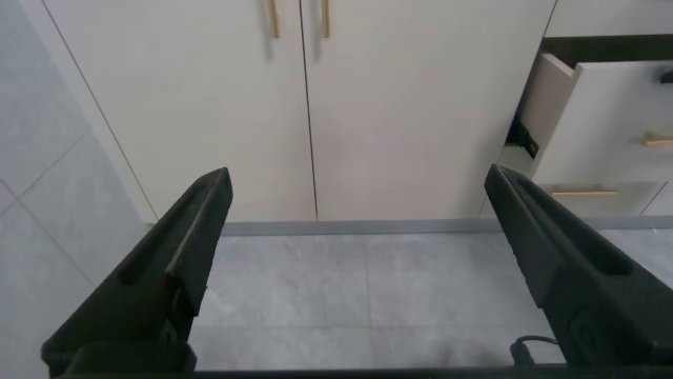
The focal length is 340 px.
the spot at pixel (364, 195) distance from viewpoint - 828 millimeters
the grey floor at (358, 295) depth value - 866 millimeters
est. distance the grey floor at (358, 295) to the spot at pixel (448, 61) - 576 millimeters
